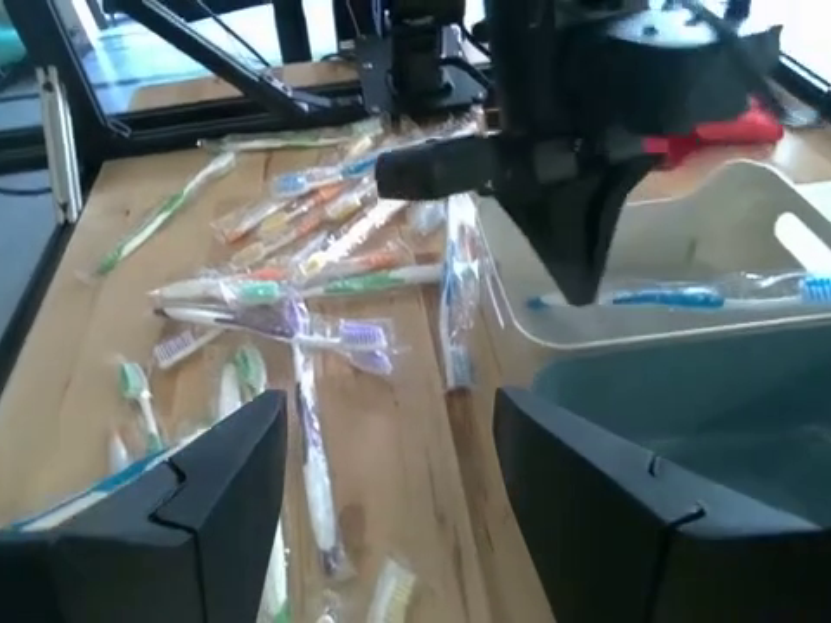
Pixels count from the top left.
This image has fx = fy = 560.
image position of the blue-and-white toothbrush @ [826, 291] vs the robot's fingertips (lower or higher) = higher
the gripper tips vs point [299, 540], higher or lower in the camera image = higher
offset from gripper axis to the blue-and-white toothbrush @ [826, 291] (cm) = right: 23.1, down: 3.4
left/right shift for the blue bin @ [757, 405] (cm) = right: 21.1
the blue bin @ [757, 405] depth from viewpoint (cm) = 30.0
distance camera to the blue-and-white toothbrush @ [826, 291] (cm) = 28.0
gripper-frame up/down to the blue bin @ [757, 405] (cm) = down: 9.9
